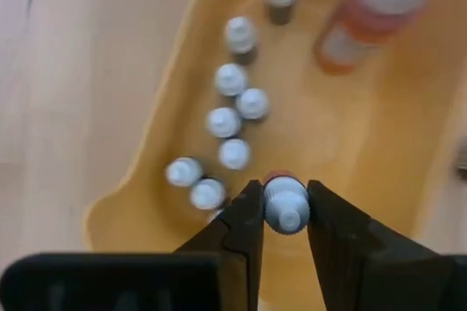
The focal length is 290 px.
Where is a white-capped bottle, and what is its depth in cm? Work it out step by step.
Pixel: (184, 170)
Edges: (170, 182), (198, 161)
Size in pixels = sqrt((198 - 170)^2 + (182 - 161)^2) = 35 px
Physical size: about 2.0 cm
Distance = focal length * physical size / size in pixels = 290 * 2.0 / 35 = 16.6 cm
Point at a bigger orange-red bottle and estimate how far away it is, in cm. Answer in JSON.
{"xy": [371, 14], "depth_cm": 12.2}
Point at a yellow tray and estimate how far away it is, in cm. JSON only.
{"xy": [357, 130], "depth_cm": 20.2}
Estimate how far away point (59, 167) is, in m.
0.21
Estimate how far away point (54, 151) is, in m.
0.21
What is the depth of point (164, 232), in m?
0.18
